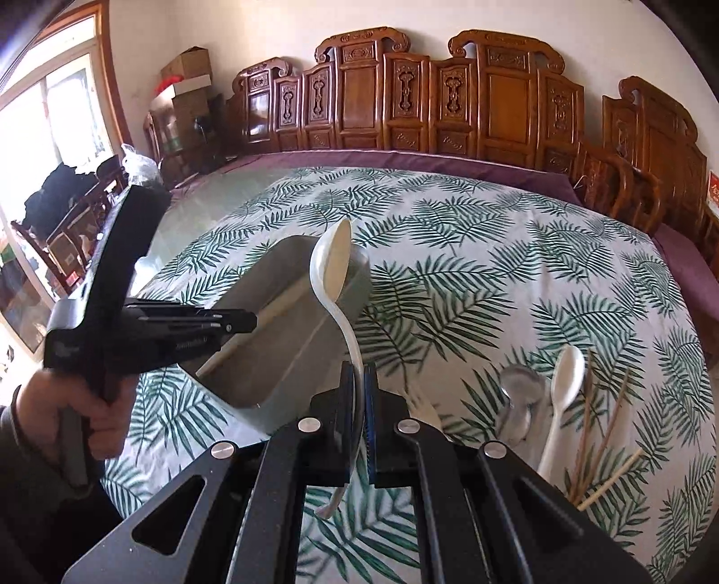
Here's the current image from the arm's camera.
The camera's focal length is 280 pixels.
> The chopstick located at <278, 306> and the small white spoon located at <566, 378>: which of them is farther from the lens? Use a full sentence.
Of the pair the chopstick located at <278, 306> and the small white spoon located at <566, 378>, the one farther out is the chopstick.
> I'd like to know the distance between the small white spoon located at <566, 378> and the chopstick located at <278, 306>. Measure in cm. No need to be exact. Use a full sentence.
Between the small white spoon located at <566, 378> and the chopstick located at <278, 306>, the distance is 32 cm.
> Identify the one closer to the camera: the large white spoon located at <332, 270> or the spot at pixel <505, 364>. Use a full sentence.
Out of the large white spoon located at <332, 270> and the spot at pixel <505, 364>, closest to the camera is the large white spoon located at <332, 270>.
> What distance separates the spot at pixel <344, 497> from the camera? Measure in cm. No need to be exact. Use a full sentence.
The spot at pixel <344, 497> is at a depth of 17 cm.
> Estimate the camera's range to the spot at pixel <325, 298>. Measure in cm. No need to be exact. Use a full sentence.
The range from the camera to the spot at pixel <325, 298> is 14 cm.
> If I drew a straight line from the large white spoon located at <332, 270> to the spot at pixel <173, 410>, how long would it be? Measure in cm. No need to be exact. Use a full sentence.
The 3D distance between the large white spoon located at <332, 270> and the spot at pixel <173, 410> comes to 23 cm.
